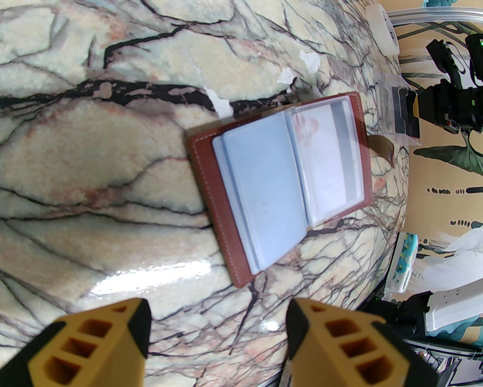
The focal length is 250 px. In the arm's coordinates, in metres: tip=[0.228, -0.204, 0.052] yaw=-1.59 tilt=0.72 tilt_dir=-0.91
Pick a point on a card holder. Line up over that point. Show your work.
Card holder: at (211, 197)
Spot straight below the gripper: (157, 266)
Gap right in the picture: about 0.030 m
Gap up in the picture: about 0.037 m
Picture right, in the arm's axes = (cos(yaw), sin(yaw)) = (cos(-1.59), sin(-1.59)) = (-0.019, -1.000)
Picture up, in the arm's axes = (-sin(yaw), cos(yaw)) = (1.000, -0.019)
Move = gap right * picture right + gap up * picture up = 0.030 * (-0.019, -1.000) + 0.037 * (1.000, -0.019) = (0.036, -0.031) m
New position = tip + move = (0.228, -0.204) + (0.036, -0.031) = (0.264, -0.235) m
Distance to move = sqrt(0.036^2 + (-0.031)^2) = 0.048 m
Already lined up (within 0.02 m)? 0.048 >= 0.02, so no
